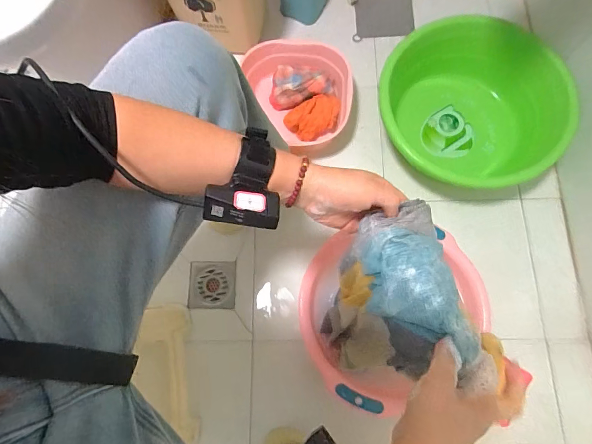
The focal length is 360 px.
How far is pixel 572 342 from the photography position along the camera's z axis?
0.729 m

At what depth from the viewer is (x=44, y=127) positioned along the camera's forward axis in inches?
10.58

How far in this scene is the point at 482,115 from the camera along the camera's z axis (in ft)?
2.780

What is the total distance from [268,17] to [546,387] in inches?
43.70

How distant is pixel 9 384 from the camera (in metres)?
0.310

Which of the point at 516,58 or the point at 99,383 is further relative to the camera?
the point at 516,58

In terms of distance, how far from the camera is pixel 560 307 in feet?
2.473

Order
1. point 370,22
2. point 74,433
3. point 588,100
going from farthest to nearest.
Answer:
point 370,22, point 588,100, point 74,433

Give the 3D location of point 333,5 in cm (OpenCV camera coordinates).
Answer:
(10.2, -59.3, 97.4)

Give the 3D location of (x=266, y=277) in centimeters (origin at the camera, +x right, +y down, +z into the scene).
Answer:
(-6.4, 12.2, 78.2)

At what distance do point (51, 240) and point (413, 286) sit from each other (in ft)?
1.204

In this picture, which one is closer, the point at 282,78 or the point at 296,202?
the point at 296,202

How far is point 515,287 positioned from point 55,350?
832 mm

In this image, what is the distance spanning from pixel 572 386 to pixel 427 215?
2.053 ft

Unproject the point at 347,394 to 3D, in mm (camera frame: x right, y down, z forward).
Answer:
(87, 292, 603)

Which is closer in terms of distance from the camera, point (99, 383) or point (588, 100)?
point (99, 383)

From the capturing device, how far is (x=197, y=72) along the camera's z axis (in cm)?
35.8

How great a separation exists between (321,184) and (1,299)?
345mm

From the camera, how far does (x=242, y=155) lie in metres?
0.342

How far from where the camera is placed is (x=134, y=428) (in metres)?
0.355

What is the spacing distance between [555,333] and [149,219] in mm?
814

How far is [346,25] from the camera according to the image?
0.954m

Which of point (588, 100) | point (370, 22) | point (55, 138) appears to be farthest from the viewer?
point (370, 22)
